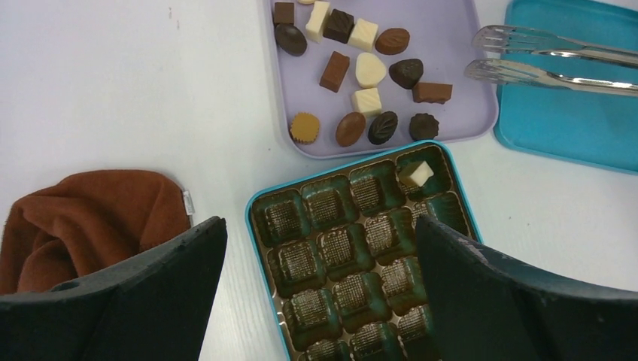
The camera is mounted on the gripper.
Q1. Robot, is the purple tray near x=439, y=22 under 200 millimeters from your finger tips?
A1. nope

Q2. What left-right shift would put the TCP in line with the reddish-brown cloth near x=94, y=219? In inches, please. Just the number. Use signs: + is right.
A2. -7.7

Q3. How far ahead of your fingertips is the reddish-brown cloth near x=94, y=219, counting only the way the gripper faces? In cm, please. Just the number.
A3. 7.3

